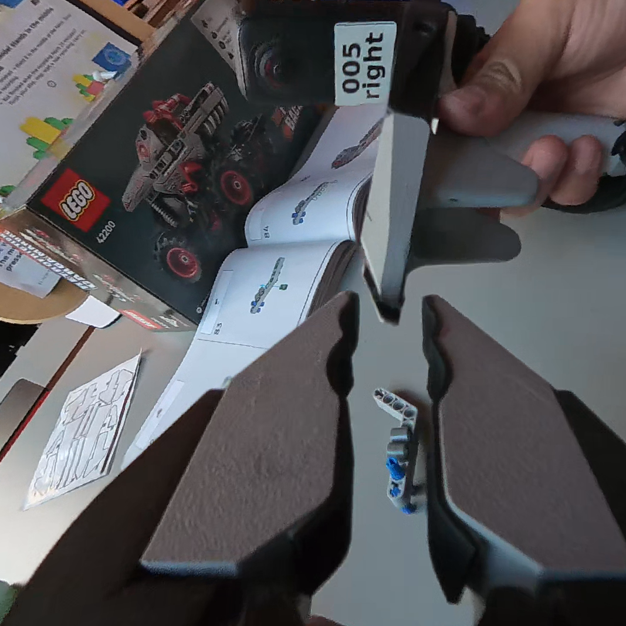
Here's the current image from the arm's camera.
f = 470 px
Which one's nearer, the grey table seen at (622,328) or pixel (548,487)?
pixel (548,487)

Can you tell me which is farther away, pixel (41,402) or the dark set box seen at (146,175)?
pixel (41,402)

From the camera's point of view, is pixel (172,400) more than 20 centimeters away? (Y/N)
Y.

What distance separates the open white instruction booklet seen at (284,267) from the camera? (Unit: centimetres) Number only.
35.0

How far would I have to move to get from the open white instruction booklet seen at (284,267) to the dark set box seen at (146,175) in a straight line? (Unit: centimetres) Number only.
12.1

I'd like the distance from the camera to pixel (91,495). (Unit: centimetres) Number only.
36.8

